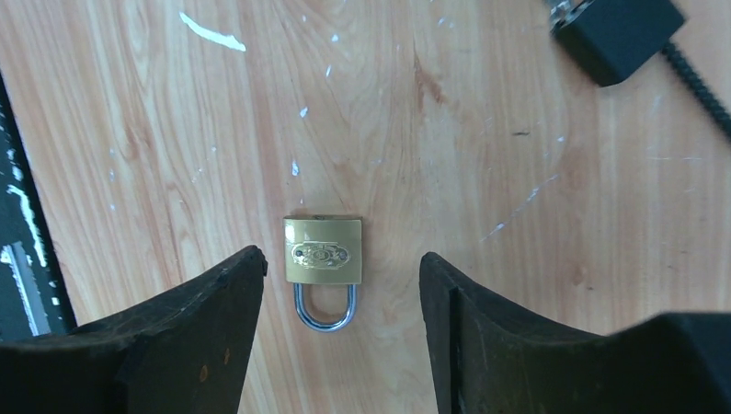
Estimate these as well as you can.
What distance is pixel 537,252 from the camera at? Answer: 18.4 cm
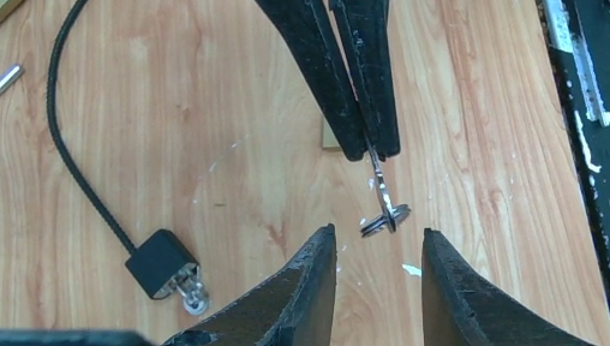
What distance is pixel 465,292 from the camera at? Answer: 9.4 cm
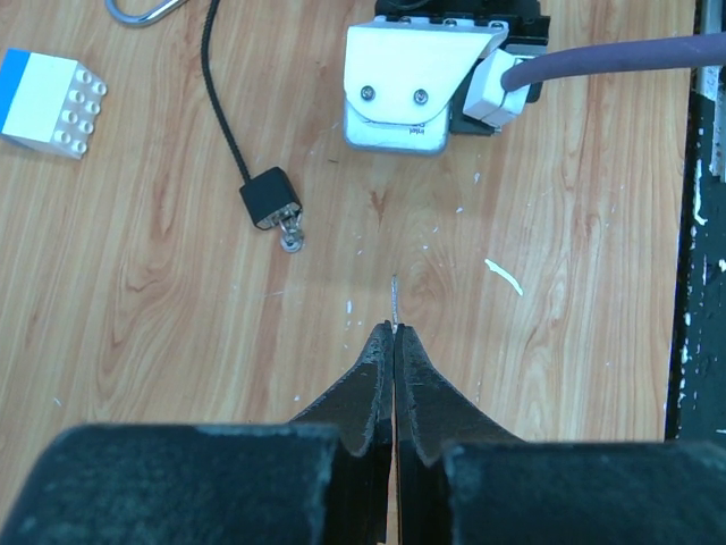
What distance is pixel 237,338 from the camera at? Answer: 34.7 cm
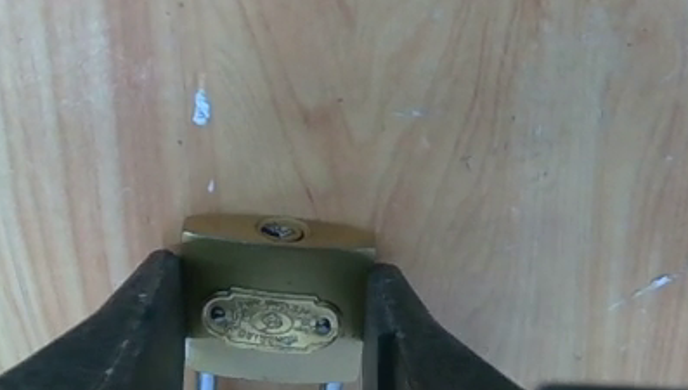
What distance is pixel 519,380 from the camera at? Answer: 16.5 cm
